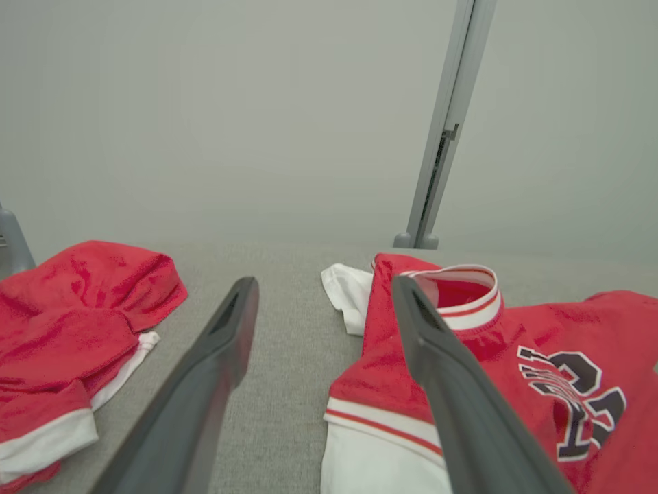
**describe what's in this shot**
Two gripper fingers reach over a grey surface with crumpled red and white clothes on the left and right, in front of a plain pale wall with a metal post.

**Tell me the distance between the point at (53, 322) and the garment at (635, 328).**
46.8 centimeters.

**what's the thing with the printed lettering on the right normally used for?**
wearing as clothing

